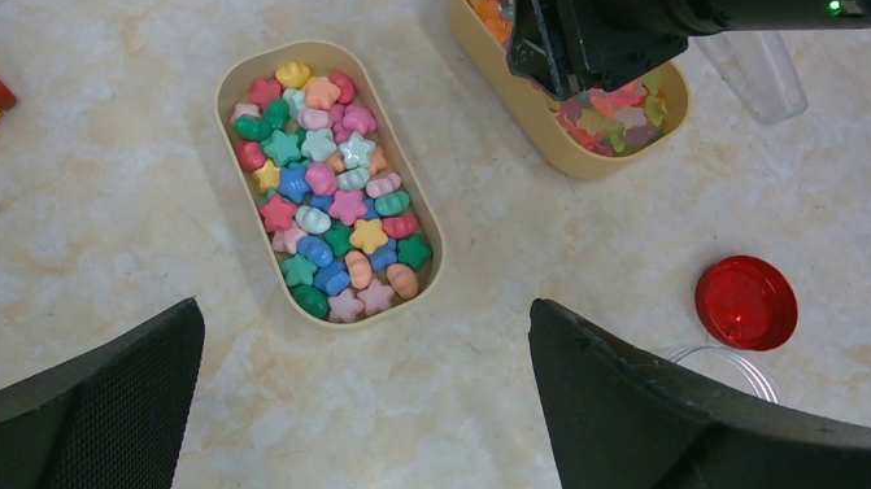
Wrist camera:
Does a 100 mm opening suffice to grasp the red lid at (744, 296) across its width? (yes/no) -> Yes
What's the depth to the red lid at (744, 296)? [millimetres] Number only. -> 382
